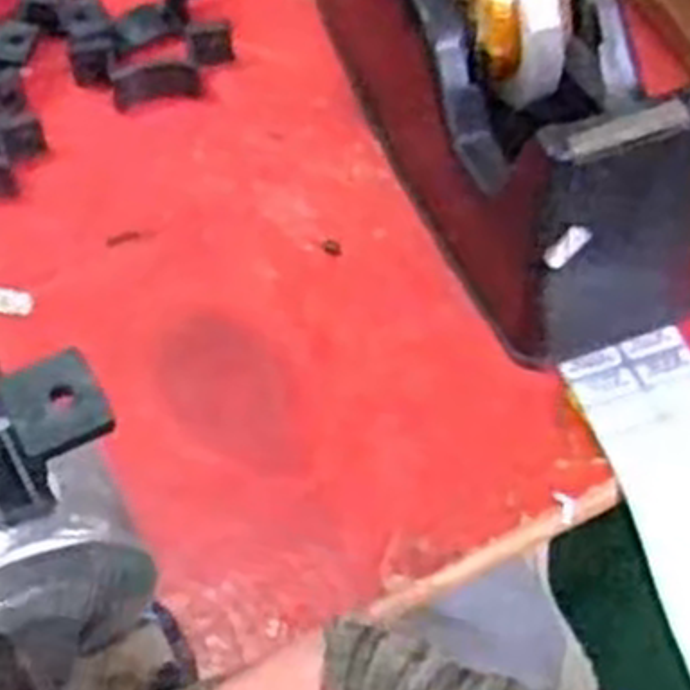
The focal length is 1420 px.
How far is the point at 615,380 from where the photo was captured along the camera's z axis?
469mm

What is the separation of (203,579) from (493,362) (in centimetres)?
12.2

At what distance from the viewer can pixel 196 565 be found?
0.44 meters

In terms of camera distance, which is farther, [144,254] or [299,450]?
[144,254]

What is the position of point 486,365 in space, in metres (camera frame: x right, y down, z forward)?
(0.048, 0.007, 0.479)

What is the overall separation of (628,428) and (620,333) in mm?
36

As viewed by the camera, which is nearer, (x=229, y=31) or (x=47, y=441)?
(x=47, y=441)

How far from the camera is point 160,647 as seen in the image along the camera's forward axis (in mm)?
327

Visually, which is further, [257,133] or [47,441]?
[257,133]

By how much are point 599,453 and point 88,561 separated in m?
0.21

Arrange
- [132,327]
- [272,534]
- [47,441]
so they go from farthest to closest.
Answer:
[132,327] → [272,534] → [47,441]

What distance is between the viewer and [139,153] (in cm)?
53.8

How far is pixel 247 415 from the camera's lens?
1.549 ft

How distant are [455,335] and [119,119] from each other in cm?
16.1

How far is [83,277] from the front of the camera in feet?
1.67

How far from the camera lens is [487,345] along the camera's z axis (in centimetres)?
48.3

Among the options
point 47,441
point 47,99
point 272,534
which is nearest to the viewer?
point 47,441

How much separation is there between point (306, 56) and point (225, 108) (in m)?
0.04

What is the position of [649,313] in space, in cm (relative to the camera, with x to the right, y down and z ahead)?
(10.2, -1.1, 47.5)

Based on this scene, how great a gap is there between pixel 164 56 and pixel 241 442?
0.17 metres

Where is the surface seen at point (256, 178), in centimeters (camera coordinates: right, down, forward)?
(-3.3, -6.3, 53.1)

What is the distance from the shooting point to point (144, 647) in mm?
326

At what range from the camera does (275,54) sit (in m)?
0.56
